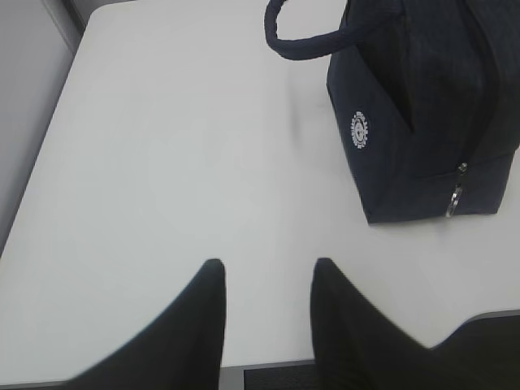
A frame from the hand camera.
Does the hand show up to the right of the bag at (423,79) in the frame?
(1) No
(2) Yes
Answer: 1
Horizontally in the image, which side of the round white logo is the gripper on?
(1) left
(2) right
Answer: 1
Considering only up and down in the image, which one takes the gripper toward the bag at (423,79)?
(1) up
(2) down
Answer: 1
